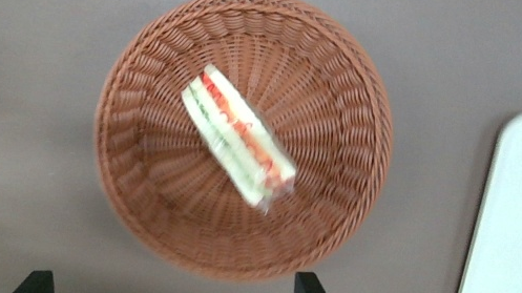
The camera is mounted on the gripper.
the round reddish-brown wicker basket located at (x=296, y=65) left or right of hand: Right.
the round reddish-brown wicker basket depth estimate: 42 cm.
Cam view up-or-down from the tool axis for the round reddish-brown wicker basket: Up.
